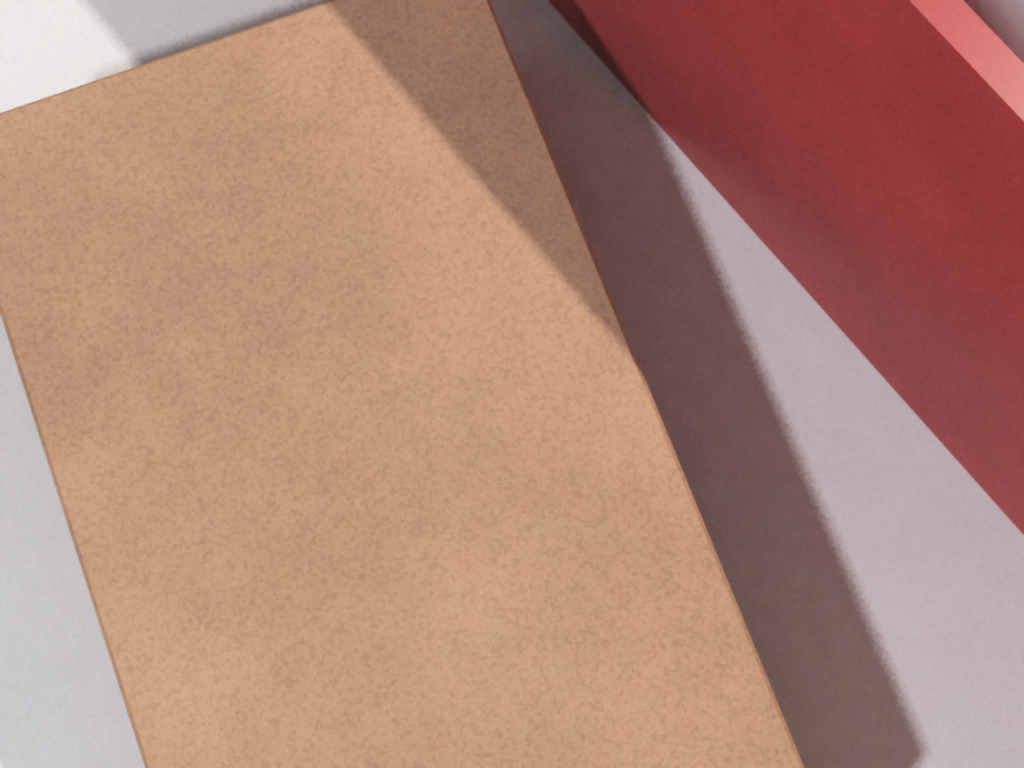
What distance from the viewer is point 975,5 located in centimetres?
34.4

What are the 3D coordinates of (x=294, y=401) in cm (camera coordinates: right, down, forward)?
(-3.9, 0.3, 31.2)

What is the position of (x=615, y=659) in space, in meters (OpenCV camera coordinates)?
(0.018, 0.047, 0.301)

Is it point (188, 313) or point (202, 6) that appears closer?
point (188, 313)

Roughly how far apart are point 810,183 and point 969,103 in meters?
0.071

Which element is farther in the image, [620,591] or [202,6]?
[202,6]

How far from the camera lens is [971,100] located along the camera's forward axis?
25.6cm

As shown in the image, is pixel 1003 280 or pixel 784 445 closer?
pixel 1003 280

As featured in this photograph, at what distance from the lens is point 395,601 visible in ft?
0.996

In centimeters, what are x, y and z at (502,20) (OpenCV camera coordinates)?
(-0.2, -7.9, 38.2)

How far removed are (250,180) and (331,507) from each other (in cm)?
6.3

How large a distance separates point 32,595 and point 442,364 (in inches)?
4.00

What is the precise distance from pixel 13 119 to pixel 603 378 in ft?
0.393

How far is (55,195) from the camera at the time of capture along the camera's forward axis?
1.056 ft

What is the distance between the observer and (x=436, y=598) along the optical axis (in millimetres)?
304

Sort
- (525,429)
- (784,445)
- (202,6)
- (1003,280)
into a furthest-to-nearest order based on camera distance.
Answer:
(202,6), (784,445), (525,429), (1003,280)

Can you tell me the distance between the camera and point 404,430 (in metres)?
0.311

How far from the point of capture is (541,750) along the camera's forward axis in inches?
11.71

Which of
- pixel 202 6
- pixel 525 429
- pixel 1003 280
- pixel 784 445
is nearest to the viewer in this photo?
pixel 1003 280

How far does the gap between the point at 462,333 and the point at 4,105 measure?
12.7 cm

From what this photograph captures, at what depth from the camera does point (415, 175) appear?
1.060 ft

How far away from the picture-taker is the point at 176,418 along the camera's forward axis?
312 mm

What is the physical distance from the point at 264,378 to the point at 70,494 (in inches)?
1.56
